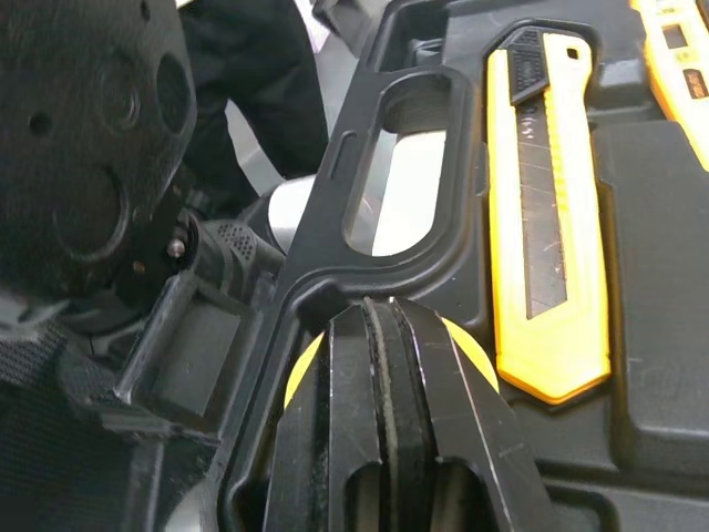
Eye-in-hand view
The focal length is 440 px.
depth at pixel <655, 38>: 0.141m
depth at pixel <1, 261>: 0.100m
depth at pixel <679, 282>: 0.097m
